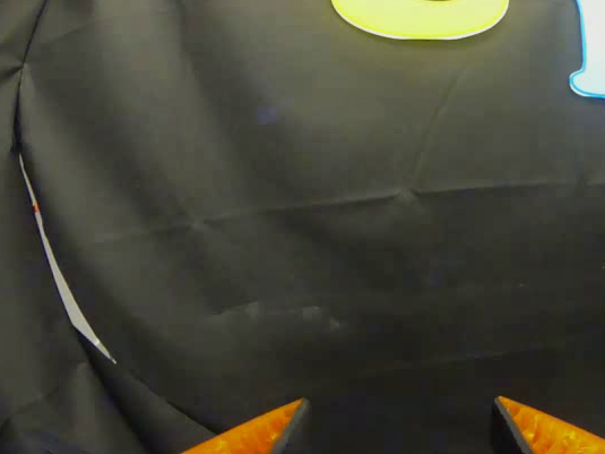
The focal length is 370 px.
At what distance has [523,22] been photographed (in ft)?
1.381

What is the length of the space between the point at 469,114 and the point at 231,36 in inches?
15.14

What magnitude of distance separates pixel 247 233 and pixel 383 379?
0.385m

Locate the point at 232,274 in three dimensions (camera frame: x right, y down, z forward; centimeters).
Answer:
(-11.6, 8.4, 59.0)

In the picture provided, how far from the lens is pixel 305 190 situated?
0.549m

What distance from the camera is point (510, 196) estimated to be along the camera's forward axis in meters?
0.507

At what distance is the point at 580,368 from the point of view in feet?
1.815

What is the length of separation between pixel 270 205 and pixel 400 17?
1.244 ft

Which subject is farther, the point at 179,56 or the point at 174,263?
the point at 174,263

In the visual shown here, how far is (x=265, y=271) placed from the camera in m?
0.586

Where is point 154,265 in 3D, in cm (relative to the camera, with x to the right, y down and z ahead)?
(-25.1, 6.5, 58.1)

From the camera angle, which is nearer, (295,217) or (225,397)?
(295,217)

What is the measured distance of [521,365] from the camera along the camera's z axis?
0.573m

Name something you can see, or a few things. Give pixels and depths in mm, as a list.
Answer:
- black cloth wall [404, 230]: 550 mm

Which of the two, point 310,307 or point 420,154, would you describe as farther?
point 310,307

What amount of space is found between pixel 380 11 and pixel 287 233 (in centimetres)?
41.3

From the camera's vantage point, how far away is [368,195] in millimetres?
542

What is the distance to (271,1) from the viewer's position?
18.22 inches
